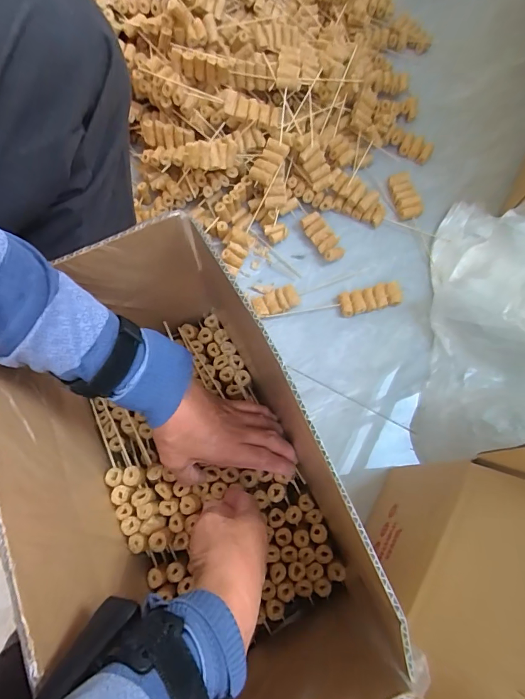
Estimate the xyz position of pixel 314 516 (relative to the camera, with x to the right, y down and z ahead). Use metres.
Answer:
(0.058, 0.188, 0.452)

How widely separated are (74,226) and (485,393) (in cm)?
53.5

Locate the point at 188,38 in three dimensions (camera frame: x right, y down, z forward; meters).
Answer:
(-0.120, -0.506, 0.649)

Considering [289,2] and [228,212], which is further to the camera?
[289,2]

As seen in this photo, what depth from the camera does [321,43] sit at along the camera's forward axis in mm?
776

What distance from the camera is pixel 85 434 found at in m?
0.45

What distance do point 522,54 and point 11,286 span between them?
108.8cm

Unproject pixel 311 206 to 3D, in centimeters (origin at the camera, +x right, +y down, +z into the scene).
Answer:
(8.8, -25.5, 71.4)

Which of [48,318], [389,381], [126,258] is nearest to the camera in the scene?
[48,318]

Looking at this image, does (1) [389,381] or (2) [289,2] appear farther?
(2) [289,2]

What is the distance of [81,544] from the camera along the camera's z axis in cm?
34.0

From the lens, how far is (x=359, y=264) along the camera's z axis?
27.45 inches

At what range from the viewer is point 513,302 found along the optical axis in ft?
1.81

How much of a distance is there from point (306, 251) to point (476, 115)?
46.3cm

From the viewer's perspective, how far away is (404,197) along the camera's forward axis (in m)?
0.72

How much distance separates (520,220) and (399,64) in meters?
0.55

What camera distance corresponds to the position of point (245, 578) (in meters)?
0.28

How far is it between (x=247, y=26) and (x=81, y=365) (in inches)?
27.90

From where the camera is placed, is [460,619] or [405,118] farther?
[405,118]

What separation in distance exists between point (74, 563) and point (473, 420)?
0.47m

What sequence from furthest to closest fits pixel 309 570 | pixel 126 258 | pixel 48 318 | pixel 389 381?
1. pixel 389 381
2. pixel 309 570
3. pixel 126 258
4. pixel 48 318

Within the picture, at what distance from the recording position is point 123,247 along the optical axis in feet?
1.13

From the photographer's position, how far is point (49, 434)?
373 mm
